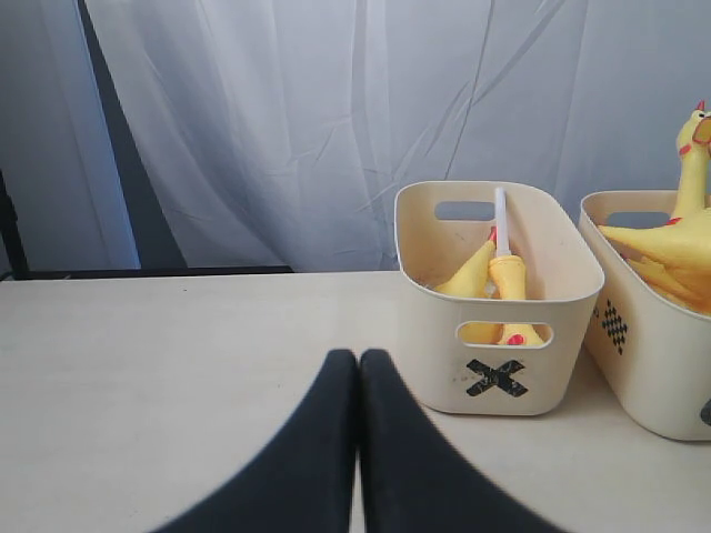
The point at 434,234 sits 26.7 in from the camera.
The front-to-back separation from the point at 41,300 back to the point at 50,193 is 14.1 in.
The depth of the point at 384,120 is 30.9 in.
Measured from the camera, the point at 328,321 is 25.4 in away.
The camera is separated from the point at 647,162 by 31.9 in.
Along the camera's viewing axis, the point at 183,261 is 41.7 in out.
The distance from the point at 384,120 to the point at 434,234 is 8.1 in.
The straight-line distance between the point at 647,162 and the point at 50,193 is 40.5 in.
